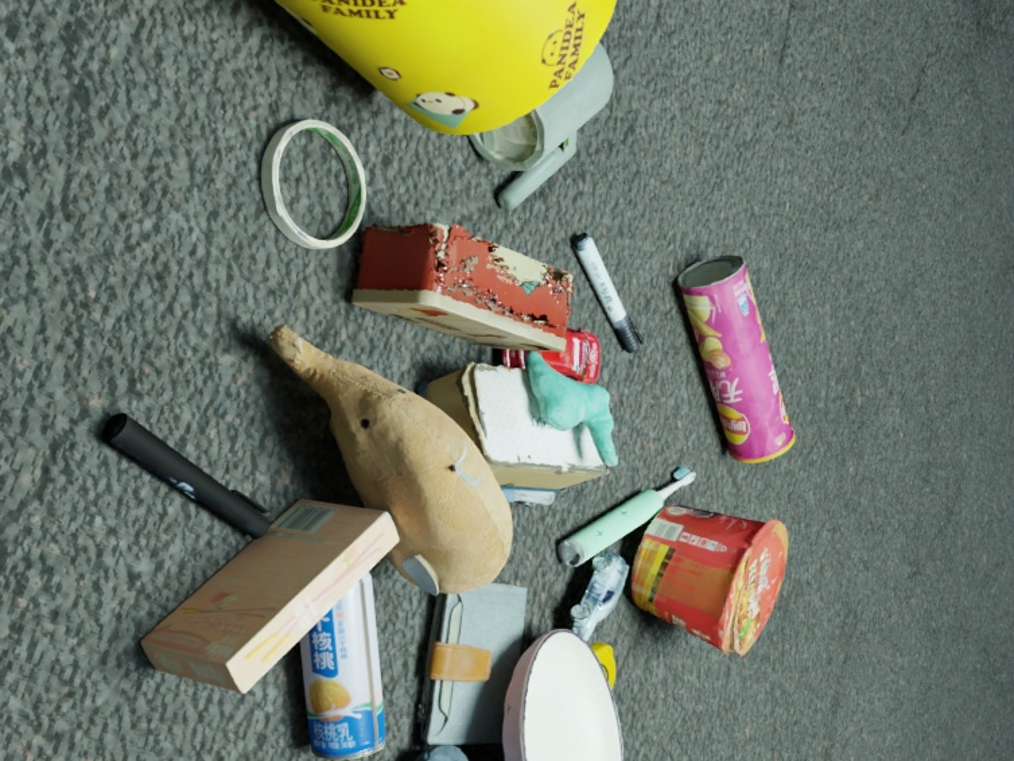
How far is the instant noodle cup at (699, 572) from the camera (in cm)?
118.2
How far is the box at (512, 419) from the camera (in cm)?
98.2
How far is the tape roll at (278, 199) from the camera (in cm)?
84.8
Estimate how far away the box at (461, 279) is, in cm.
92.2
